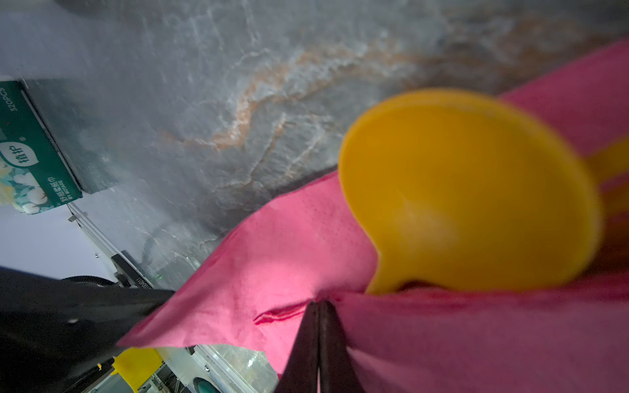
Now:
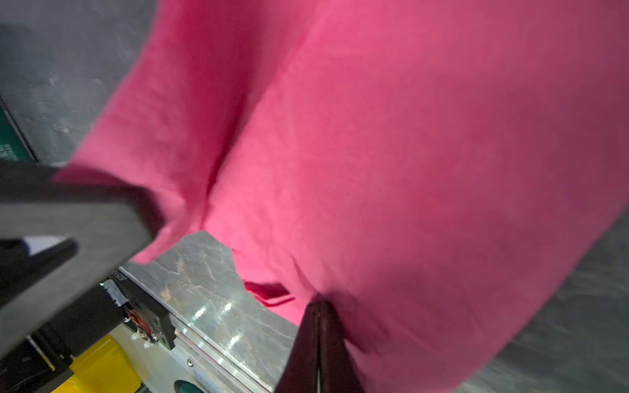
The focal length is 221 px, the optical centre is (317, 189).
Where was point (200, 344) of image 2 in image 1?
[215, 356]
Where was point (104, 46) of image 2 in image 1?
[151, 167]
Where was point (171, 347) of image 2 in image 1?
[191, 352]
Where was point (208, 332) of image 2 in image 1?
[223, 354]
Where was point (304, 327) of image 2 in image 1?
on the gripper
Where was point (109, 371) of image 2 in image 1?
[137, 351]
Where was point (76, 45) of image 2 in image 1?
[128, 154]
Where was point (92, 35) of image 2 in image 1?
[142, 157]
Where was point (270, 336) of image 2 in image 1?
[272, 378]
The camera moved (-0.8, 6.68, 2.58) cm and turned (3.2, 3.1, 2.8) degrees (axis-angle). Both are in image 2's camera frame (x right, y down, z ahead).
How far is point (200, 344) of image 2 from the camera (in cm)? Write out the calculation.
Same point in image 1: (215, 356)
Lens distortion: small, but non-square pixels can throw off triangulation
Depth ≈ 22.4 cm
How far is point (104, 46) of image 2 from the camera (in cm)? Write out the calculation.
Same point in image 1: (151, 167)
Lens distortion: small, but non-square pixels can throw off triangulation
Depth ≈ 11.0 cm
